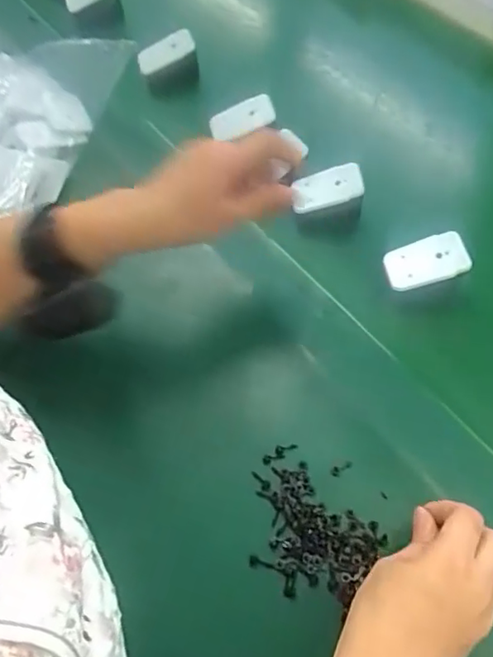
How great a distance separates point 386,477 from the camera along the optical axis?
1.395ft

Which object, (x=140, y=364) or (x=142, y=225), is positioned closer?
(x=142, y=225)

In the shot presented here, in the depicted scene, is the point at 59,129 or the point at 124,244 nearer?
the point at 124,244

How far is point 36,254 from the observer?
0.395 meters

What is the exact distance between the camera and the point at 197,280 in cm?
50.5

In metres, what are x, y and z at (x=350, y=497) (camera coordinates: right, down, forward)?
(0.076, 0.124, 0.419)

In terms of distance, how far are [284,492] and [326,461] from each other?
0.128 ft

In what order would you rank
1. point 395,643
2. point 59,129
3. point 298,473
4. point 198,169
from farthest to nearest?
point 59,129
point 298,473
point 198,169
point 395,643

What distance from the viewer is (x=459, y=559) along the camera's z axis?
12.32 inches

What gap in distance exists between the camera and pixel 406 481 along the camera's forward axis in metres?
0.425

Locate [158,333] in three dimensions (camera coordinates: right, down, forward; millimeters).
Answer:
(-75, 4, 488)

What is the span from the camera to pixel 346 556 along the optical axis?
401 millimetres

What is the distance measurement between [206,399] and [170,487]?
0.238 feet

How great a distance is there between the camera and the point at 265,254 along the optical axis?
1.678 ft

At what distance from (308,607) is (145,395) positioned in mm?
195

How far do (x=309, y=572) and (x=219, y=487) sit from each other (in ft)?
0.287

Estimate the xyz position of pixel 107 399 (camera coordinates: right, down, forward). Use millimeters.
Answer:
(-110, 56, 456)

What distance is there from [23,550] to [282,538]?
0.673ft

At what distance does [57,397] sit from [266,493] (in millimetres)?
177

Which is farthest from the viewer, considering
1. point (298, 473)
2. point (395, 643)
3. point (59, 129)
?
point (59, 129)

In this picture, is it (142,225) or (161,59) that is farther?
(161,59)

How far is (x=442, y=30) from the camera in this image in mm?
677

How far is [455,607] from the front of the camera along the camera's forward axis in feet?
0.989
